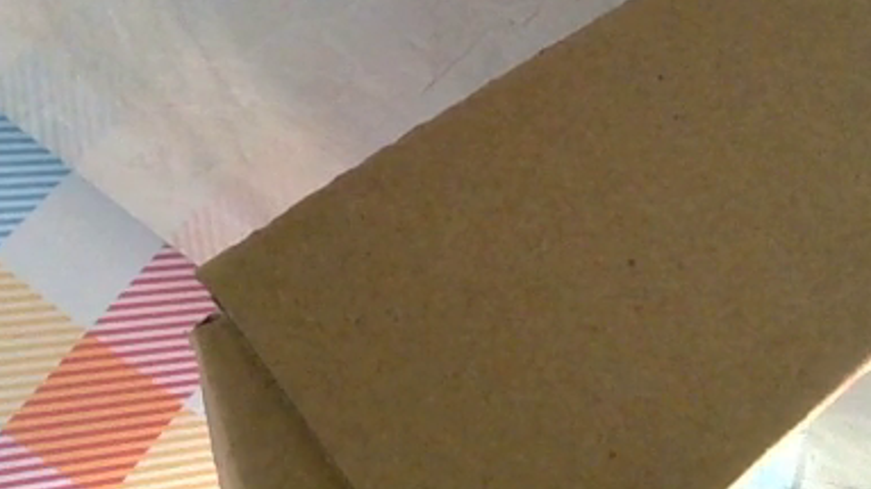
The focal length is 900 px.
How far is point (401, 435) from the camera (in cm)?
7.9
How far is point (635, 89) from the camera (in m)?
0.097
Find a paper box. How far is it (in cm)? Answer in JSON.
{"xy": [505, 351], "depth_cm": 8.3}
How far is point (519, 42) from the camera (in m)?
0.236
